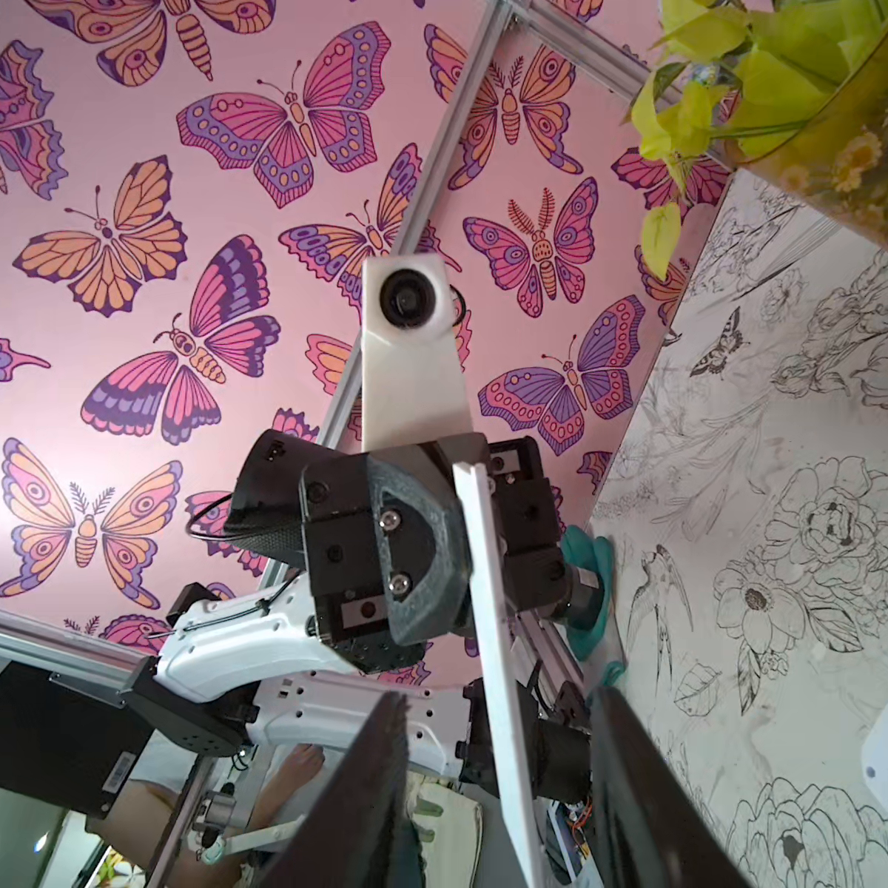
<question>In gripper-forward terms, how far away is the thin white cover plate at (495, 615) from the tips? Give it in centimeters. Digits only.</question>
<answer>2.3</answer>
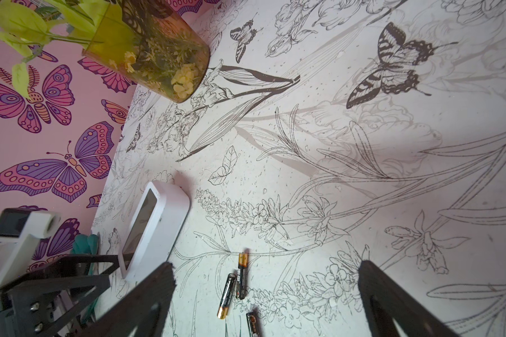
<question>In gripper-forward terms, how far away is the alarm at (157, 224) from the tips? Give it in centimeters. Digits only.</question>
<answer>14.4</answer>
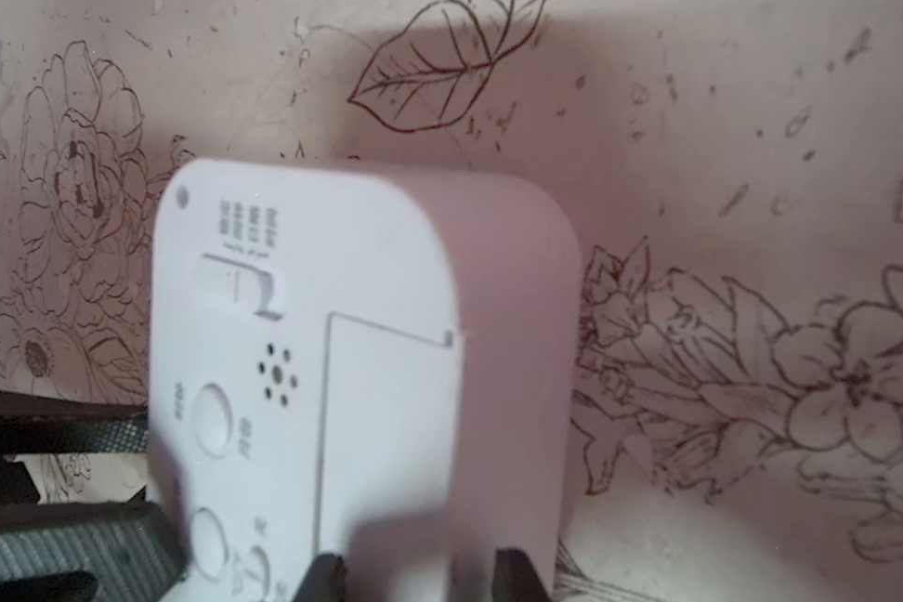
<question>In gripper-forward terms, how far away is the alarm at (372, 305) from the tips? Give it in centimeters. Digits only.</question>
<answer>1.7</answer>
